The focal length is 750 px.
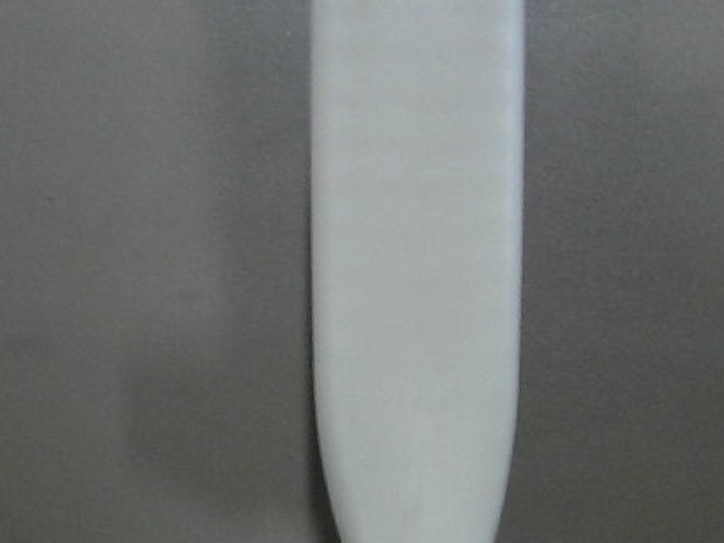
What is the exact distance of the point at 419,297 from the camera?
0.134 meters

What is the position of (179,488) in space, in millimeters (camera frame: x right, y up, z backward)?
(-51, -61, -208)

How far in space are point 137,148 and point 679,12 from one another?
155mm

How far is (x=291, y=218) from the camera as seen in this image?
21.0 cm

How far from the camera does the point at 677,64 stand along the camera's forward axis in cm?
20.7

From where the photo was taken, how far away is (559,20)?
210mm

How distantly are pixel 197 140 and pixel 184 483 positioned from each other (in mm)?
97

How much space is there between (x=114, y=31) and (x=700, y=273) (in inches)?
6.97

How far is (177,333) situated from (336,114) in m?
0.100

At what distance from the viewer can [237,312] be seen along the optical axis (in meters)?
0.209

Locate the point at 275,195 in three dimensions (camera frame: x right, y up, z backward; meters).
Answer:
(-0.024, 0.021, -0.211)

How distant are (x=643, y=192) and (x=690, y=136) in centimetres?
1.9

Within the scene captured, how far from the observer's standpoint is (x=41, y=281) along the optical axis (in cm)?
21.4

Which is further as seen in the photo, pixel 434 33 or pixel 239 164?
pixel 239 164

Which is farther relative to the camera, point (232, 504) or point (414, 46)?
point (232, 504)

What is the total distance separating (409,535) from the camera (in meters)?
0.132

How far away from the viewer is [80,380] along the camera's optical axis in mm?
211

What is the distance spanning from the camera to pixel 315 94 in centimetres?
13.8

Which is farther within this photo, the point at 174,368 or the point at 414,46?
the point at 174,368

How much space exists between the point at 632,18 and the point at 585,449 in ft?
0.389

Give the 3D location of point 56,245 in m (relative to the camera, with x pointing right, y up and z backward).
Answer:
(-0.088, 0.007, -0.214)
